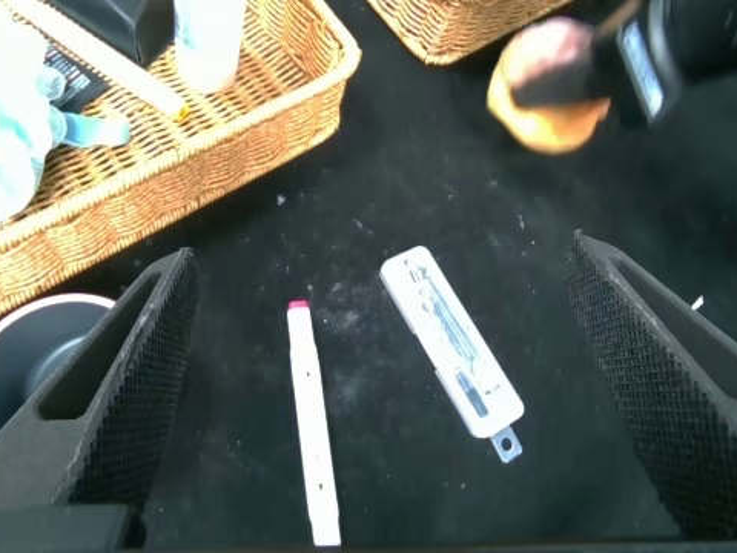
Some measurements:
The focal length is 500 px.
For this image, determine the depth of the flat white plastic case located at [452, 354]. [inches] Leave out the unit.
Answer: 12.4
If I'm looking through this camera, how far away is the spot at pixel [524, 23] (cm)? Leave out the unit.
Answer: 45.5
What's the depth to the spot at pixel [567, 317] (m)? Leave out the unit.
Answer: 0.358
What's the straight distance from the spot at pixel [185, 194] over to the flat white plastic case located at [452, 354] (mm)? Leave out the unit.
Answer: 193
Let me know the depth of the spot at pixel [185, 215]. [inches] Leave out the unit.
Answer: 12.6
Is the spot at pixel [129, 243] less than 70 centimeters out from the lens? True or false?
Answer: True.
